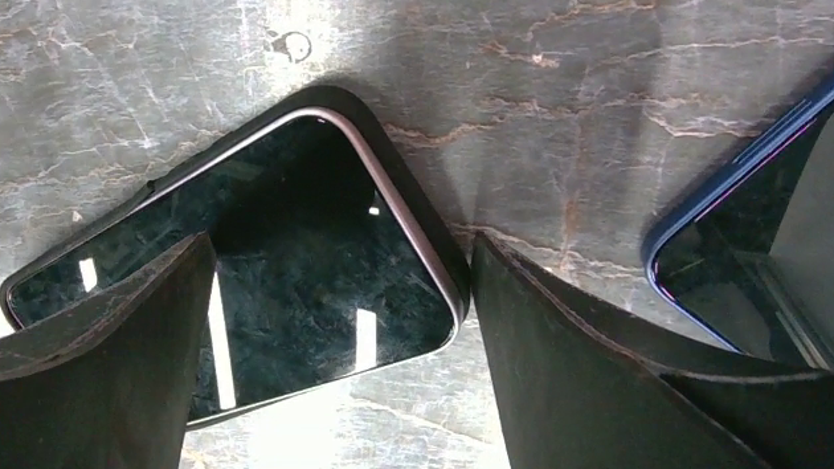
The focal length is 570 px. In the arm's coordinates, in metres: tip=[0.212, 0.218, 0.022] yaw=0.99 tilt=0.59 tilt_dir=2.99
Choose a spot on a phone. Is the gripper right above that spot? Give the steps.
Phone: at (777, 259)
Where the gripper would land: (340, 248)
Gap right in the image: about 0.102 m
Gap up in the image: about 0.006 m
Image right, in the arm's axes = (cos(yaw), sin(yaw)) = (cos(0.99), sin(0.99)) = (0.549, 0.836)
Image up, in the arm's axes = (-sin(yaw), cos(yaw)) = (-0.836, 0.549)
Move = gap right * image right + gap up * image up = 0.102 * (0.549, 0.836) + 0.006 * (-0.836, 0.549) = (0.051, 0.089) m
New position = tip + move = (0.212, 0.218) + (0.051, 0.089) = (0.263, 0.307) m
Length of the move = sqrt(0.051^2 + 0.089^2) = 0.103 m
Lined up (within 0.02 m)? 0.103 >= 0.02, so no
